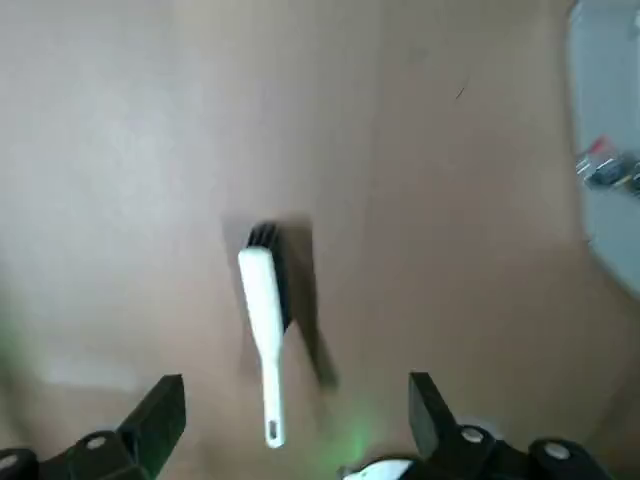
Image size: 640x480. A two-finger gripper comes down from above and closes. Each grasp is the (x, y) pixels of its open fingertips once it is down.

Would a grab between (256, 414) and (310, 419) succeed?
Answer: No

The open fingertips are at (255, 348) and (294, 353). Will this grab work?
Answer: Yes

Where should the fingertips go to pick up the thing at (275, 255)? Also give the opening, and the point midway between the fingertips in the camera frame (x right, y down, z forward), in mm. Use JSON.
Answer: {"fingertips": [[245, 328], [301, 331]], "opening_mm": 72, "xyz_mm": [-60, 111, 488]}

